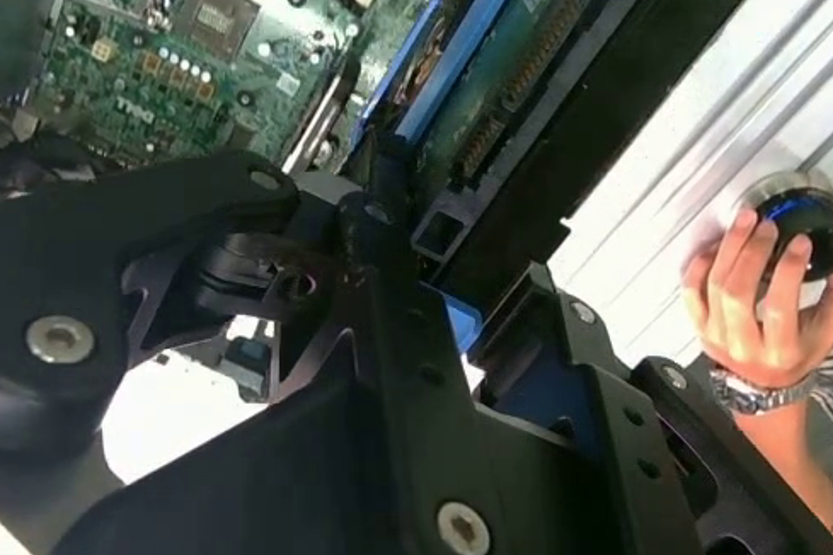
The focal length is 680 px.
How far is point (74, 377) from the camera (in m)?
0.064
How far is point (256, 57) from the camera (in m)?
0.426
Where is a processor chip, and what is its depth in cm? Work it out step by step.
Position in the image: (215, 17)
Opposite edges: (184, 0), (245, 35)
Apparent size = √((245 − 184)² + (35 − 0)²) = 70 px
Physical size ≈ 4.1 cm
Distance from the camera = focal length × physical size ÷ apparent size = 680 × 4.1 ÷ 70 = 39.8 cm
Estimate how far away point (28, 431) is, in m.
0.063
